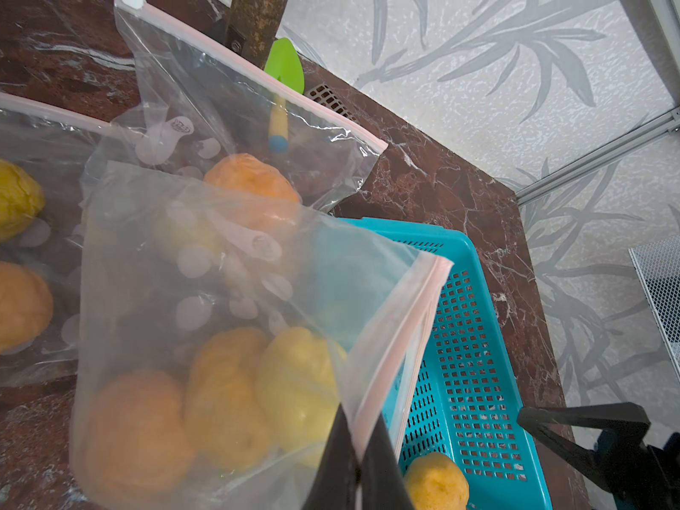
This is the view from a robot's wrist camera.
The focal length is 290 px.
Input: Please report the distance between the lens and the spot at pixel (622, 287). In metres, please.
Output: 0.608 metres
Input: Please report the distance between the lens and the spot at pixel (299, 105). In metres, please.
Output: 0.282 metres
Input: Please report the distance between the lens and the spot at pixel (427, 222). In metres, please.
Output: 0.542 metres
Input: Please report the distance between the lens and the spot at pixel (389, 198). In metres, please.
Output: 0.504 metres
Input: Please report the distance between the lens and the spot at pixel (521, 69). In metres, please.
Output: 0.535 metres
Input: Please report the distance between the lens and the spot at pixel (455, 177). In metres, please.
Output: 0.652 metres
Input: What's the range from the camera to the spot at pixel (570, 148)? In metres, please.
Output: 0.693 metres
